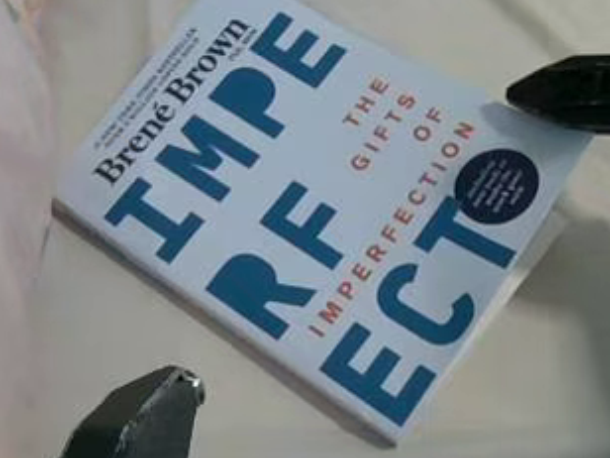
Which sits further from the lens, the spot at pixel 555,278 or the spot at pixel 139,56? The spot at pixel 139,56
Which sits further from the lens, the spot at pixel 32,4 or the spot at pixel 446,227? The spot at pixel 32,4
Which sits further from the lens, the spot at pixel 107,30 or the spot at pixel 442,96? The spot at pixel 107,30
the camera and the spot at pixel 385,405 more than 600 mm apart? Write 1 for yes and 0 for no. 0
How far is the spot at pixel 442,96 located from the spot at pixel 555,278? ~102 mm
